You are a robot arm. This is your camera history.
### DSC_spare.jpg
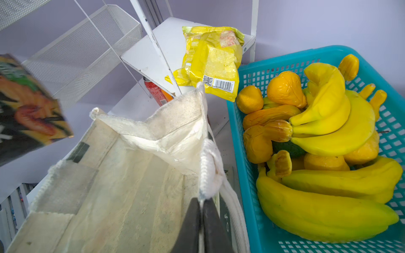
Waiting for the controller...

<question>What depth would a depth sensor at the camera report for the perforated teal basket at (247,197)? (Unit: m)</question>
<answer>0.202 m</answer>
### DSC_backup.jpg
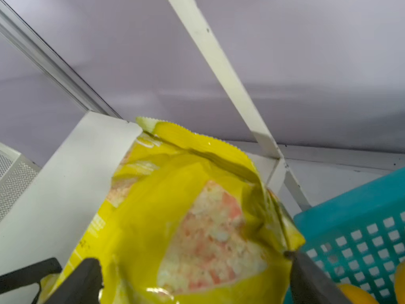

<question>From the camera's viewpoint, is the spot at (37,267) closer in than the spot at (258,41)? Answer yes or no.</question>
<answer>Yes</answer>
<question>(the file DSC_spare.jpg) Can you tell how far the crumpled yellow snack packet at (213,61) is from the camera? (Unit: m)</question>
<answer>0.221 m</answer>
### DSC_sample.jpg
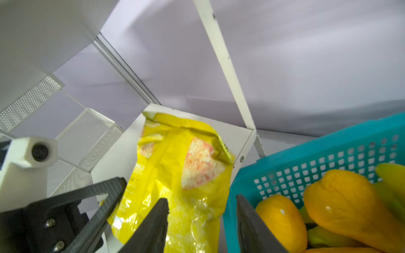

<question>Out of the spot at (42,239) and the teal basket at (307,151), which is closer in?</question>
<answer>The spot at (42,239)</answer>
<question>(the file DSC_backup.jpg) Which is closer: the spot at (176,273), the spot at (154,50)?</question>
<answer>The spot at (176,273)</answer>
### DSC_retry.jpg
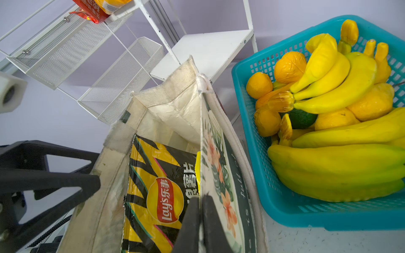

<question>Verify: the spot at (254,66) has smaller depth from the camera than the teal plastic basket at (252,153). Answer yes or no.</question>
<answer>No</answer>
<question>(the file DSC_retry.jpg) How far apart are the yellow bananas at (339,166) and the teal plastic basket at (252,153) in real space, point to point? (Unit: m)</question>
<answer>0.109 m</answer>
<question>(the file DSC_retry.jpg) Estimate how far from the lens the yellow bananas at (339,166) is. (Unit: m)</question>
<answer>0.184 m</answer>
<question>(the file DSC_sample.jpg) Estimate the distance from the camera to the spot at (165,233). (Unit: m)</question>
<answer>0.090 m</answer>
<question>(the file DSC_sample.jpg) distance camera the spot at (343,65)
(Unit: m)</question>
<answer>0.186 m</answer>
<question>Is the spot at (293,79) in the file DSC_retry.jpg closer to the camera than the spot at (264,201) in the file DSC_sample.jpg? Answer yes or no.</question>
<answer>No</answer>
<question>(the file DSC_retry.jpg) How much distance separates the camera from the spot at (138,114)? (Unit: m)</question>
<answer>0.230 m</answer>
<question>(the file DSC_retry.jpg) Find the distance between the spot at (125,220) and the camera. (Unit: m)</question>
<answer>0.164 m</answer>
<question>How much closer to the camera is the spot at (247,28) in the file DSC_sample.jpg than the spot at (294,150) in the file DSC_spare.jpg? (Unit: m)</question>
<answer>0.037 m</answer>
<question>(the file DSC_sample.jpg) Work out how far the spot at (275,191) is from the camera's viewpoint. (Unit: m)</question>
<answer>0.203 m</answer>
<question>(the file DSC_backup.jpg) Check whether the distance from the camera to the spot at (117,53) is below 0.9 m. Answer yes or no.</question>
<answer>Yes</answer>
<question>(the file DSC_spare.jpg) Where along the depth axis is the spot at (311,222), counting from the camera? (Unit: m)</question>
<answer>0.188 m</answer>
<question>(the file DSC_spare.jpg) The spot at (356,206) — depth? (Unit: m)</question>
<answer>0.171 m</answer>
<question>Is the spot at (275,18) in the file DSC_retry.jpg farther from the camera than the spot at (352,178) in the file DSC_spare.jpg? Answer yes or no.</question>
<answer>Yes</answer>
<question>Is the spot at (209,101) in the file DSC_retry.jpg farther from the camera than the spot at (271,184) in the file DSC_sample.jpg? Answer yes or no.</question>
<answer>No</answer>
